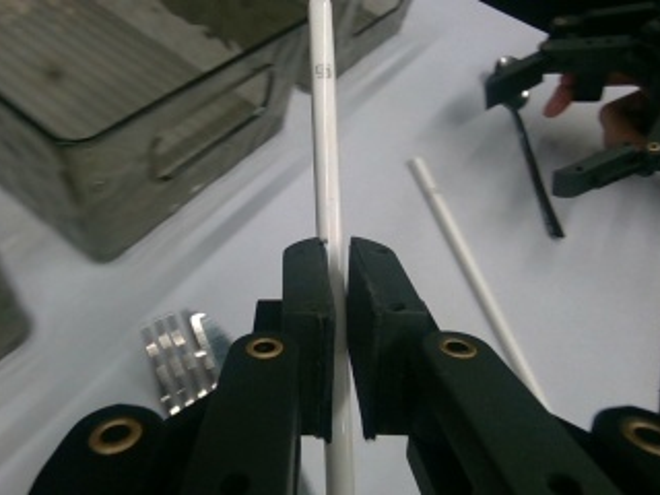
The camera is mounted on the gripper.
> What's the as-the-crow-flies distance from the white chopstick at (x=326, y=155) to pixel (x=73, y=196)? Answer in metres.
0.110 metres
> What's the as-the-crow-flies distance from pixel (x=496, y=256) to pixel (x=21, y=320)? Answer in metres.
0.246 metres
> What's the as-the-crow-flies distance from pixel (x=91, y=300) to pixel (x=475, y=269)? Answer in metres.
0.201 metres
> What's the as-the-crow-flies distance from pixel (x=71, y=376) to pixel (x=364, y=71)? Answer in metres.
0.293 metres
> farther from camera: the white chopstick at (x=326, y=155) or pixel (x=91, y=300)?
pixel (x=91, y=300)
